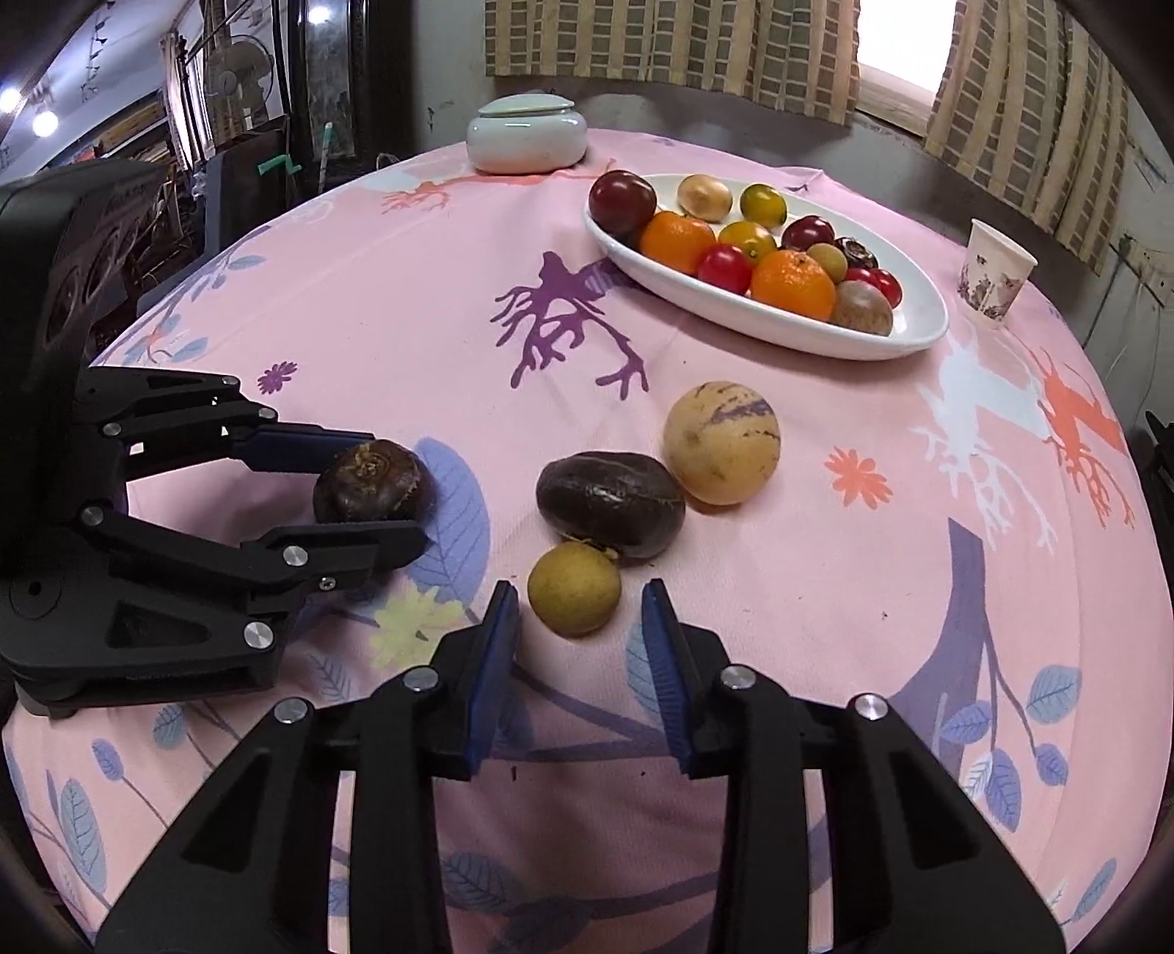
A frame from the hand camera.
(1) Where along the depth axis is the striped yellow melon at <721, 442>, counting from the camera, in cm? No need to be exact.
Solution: Approximately 13 cm.
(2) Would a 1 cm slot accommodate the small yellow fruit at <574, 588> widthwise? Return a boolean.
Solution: False
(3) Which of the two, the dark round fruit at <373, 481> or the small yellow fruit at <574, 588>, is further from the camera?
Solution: The dark round fruit.
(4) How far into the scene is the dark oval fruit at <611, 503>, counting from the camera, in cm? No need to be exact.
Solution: Approximately 12 cm.
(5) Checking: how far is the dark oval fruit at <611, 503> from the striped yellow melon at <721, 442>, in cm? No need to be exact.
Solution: Approximately 4 cm.
